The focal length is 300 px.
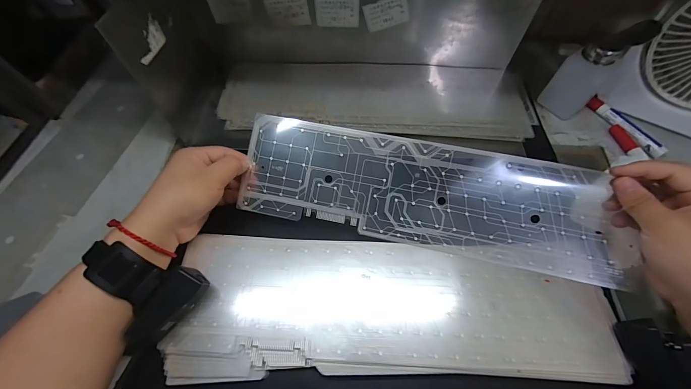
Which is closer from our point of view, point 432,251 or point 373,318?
point 373,318

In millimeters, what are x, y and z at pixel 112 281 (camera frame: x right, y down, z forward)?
(-194, 72, 247)

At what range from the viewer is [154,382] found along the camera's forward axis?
0.269 m

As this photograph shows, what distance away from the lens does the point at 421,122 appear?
412 millimetres

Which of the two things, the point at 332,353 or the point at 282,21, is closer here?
the point at 332,353

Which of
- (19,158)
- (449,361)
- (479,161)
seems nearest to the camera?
(449,361)

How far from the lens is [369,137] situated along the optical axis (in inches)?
12.85

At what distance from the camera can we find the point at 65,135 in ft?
1.462

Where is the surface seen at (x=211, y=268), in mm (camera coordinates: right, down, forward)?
(-140, 76, 309)

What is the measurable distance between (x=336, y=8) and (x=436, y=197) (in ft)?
0.971

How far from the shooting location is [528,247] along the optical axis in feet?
1.008

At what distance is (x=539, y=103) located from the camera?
45.7 centimetres

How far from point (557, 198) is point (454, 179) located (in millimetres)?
101

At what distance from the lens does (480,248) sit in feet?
1.022

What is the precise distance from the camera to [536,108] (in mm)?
452

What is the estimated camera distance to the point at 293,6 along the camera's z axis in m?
0.414

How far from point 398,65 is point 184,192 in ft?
1.241

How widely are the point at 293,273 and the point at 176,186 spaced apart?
144 millimetres

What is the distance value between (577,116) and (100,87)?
2.449 feet

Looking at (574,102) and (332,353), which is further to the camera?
(574,102)

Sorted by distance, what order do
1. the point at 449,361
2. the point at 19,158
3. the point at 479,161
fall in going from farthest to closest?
the point at 19,158 → the point at 479,161 → the point at 449,361

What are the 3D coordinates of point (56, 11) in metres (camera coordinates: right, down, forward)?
(-0.582, -0.368, 0.598)

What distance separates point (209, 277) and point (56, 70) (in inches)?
19.84
